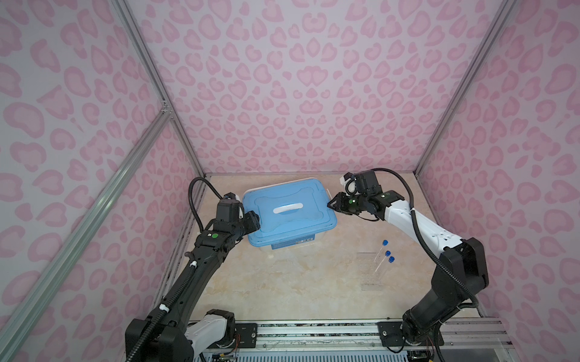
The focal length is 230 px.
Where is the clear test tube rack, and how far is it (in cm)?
(376, 282), 85.8 cm
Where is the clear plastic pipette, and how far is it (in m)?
(288, 259), 0.923 m
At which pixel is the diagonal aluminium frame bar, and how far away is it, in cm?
(134, 157), 73.7 cm
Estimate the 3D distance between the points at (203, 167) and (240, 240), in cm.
69.7
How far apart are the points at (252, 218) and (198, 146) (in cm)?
61.9
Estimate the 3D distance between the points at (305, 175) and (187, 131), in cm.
61.3
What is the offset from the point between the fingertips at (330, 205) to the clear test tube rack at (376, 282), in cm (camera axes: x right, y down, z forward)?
17.4, 29.1, -0.8
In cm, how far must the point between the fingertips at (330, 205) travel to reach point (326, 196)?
6.5
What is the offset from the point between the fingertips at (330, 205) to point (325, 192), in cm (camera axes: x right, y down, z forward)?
-1.3, -5.0, 5.6
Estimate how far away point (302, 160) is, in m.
1.20
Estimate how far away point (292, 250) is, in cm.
94.7
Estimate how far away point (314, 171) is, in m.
1.26
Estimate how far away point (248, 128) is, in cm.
105.3
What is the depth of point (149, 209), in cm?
86.1
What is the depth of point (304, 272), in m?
0.89
